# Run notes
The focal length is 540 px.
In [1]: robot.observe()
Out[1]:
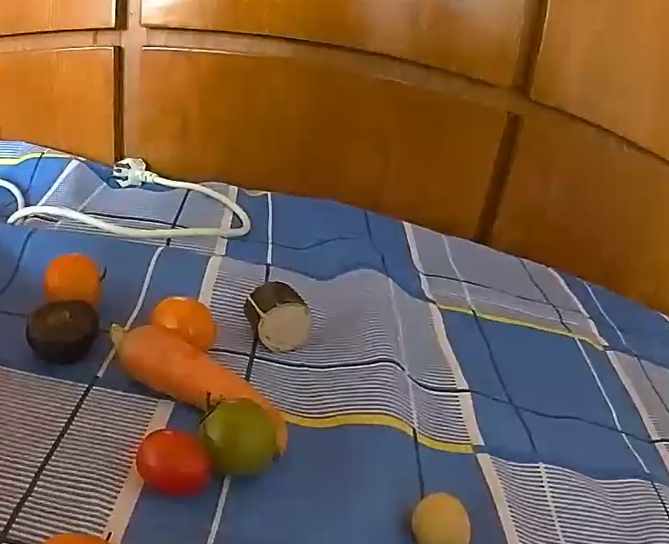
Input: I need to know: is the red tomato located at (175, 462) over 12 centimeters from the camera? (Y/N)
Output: Y
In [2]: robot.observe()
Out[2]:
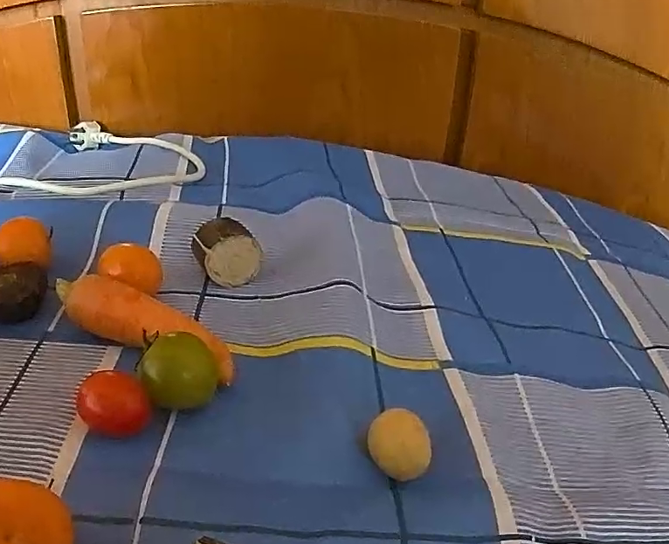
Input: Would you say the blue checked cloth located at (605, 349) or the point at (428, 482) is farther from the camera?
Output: the blue checked cloth located at (605, 349)
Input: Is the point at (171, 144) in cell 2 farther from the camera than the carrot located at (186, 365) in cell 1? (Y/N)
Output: Y
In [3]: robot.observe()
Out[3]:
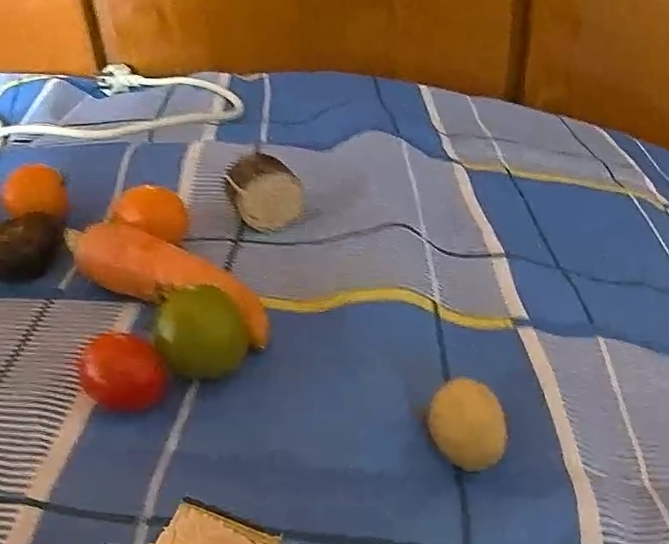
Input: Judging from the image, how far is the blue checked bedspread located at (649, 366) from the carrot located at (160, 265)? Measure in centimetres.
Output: approx. 21.5 centimeters
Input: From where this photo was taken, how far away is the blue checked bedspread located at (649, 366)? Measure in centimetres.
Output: approx. 21.1 centimeters
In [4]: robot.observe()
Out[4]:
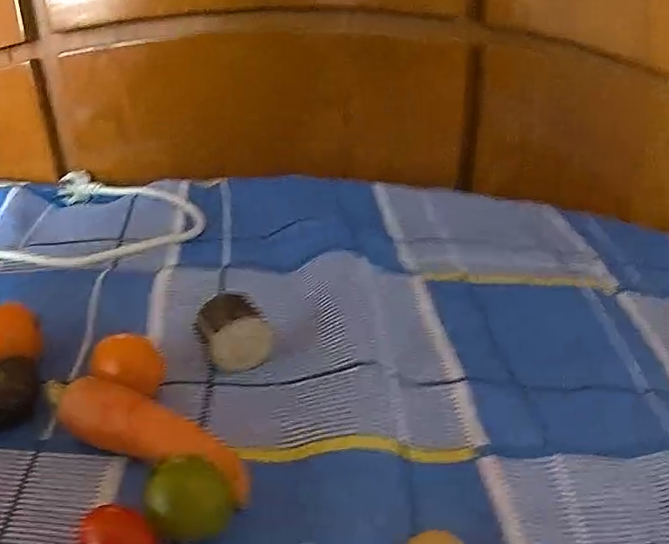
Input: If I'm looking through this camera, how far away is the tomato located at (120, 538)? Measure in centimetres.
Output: approx. 15.6 centimeters
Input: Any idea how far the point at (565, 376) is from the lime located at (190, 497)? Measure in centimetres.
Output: approx. 21.9 centimeters
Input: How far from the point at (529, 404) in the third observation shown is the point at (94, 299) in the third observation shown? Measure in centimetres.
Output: approx. 18.3 centimeters
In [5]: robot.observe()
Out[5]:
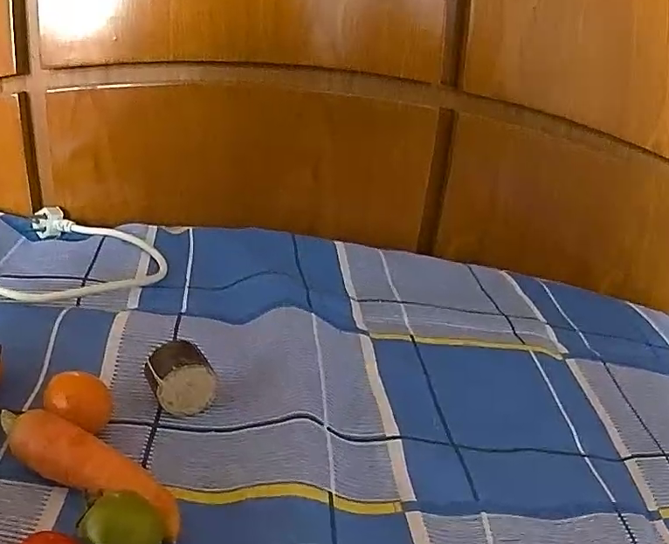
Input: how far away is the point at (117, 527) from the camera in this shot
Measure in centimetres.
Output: approx. 17.0 centimeters
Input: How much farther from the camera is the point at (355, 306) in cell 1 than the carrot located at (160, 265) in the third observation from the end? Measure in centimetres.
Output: 15.2 centimeters
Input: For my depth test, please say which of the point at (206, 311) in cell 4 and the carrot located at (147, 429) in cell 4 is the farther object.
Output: the point at (206, 311) in cell 4
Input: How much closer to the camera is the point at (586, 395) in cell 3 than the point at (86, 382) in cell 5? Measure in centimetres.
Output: 5.0 centimeters
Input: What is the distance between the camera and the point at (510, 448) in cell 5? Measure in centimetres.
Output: approx. 28.9 centimeters
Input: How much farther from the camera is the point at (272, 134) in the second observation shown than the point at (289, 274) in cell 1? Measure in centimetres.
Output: 14.6 centimeters
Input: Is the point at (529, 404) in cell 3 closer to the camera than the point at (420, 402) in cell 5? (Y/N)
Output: Y
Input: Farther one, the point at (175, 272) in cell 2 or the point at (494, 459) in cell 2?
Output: the point at (175, 272) in cell 2
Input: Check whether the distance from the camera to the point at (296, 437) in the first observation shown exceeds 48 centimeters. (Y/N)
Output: N
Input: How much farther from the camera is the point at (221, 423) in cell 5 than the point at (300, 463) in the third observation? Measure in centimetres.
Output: 11.2 centimeters
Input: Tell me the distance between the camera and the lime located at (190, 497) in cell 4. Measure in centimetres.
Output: approx. 17.2 centimeters
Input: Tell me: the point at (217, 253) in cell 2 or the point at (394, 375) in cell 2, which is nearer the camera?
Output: the point at (394, 375) in cell 2
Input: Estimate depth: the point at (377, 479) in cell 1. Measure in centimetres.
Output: approx. 23.0 centimeters
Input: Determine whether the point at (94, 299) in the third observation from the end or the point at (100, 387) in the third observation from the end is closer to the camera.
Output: the point at (100, 387) in the third observation from the end
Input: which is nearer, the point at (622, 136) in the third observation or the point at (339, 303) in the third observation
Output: the point at (339, 303) in the third observation
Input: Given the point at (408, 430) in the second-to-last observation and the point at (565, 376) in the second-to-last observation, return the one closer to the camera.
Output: the point at (408, 430) in the second-to-last observation
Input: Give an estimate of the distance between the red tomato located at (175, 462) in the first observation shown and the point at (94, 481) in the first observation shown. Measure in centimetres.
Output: approx. 3.7 centimeters
